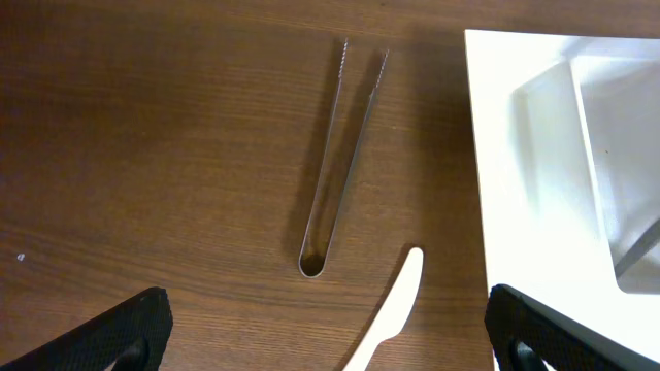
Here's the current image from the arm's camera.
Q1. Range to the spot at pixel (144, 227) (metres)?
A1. 0.288 metres.

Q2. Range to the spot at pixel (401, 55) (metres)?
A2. 0.342 metres.

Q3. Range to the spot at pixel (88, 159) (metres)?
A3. 0.302 metres.

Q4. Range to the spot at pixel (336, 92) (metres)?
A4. 0.328 metres.

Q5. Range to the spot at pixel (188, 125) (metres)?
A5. 0.314 metres.

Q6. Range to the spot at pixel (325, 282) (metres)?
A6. 0.281 metres.

